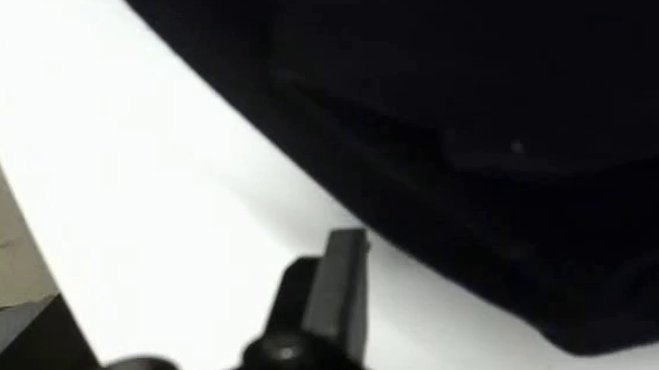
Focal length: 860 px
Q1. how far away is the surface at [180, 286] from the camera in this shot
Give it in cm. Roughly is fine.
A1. Close to 20 cm.

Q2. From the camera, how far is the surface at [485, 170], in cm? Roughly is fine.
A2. 14 cm, roughly.

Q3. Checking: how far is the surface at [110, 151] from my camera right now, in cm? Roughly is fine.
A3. Around 19 cm.

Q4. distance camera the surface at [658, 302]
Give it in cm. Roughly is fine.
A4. Around 16 cm.

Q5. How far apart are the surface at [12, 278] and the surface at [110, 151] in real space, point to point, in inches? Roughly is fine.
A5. Roughly 35 in in a straight line.

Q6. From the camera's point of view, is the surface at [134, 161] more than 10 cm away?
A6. yes

